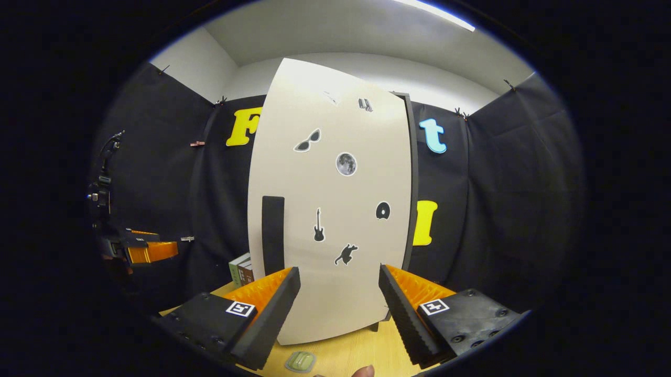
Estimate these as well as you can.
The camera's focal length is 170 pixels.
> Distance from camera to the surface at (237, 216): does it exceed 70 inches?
nope
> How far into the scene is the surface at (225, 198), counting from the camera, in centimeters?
It's about 75.0 centimeters away.
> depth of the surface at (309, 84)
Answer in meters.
It's 0.271 meters away.
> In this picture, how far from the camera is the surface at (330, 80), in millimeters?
It's 293 millimeters away.
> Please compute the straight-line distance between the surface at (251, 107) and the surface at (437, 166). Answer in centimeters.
Just about 119.3 centimeters.
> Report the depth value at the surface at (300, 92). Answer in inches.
Approximately 10.4 inches.
